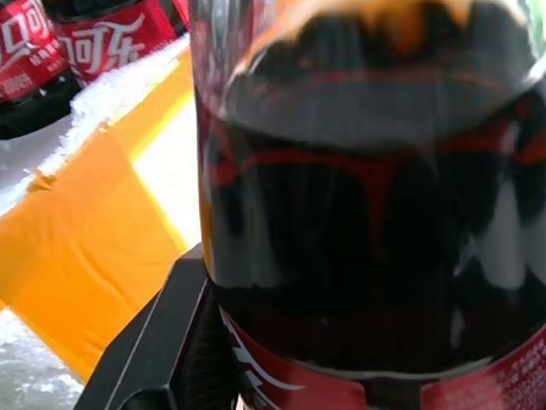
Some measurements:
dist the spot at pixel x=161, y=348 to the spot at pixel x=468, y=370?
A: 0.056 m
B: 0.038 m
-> B: 0.038 m
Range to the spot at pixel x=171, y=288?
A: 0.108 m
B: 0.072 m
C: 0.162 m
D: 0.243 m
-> B: 0.072 m
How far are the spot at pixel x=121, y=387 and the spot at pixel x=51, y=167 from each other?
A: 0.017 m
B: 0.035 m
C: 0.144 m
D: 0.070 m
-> D: 0.070 m
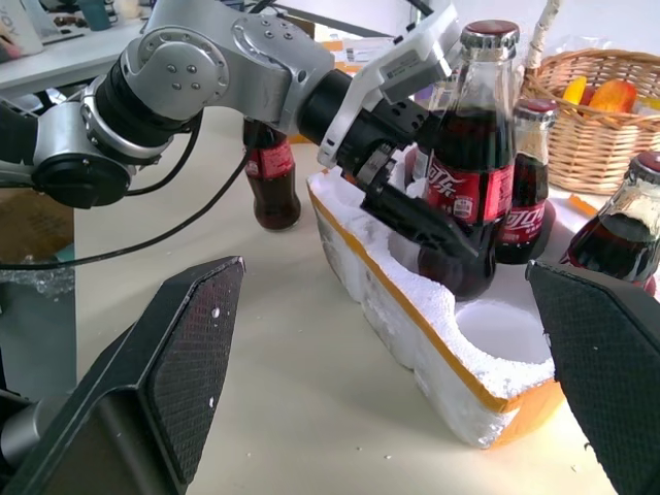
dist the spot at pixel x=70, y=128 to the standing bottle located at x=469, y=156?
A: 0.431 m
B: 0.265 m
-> B: 0.265 m
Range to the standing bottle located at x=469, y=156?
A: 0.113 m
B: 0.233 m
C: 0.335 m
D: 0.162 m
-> B: 0.233 m
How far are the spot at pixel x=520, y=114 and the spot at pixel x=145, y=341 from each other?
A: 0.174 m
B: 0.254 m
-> B: 0.254 m
